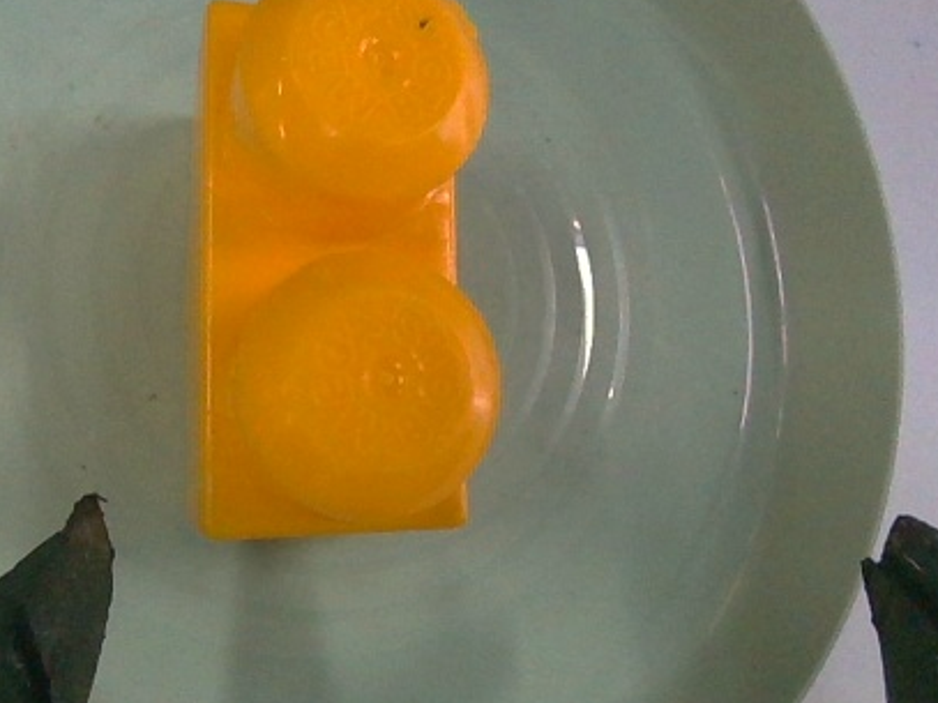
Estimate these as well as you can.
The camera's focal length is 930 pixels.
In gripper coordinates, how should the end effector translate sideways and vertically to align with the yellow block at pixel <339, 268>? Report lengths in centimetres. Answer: 1.5 cm to the left / 3.2 cm up
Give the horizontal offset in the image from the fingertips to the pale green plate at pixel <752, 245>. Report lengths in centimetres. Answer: 5.3 cm to the right
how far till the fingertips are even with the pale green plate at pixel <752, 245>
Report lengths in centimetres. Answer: 7.4 cm
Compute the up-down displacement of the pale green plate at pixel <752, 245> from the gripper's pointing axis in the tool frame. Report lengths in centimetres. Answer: 0.5 cm up
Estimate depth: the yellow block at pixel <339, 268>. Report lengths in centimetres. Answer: 9.0 cm
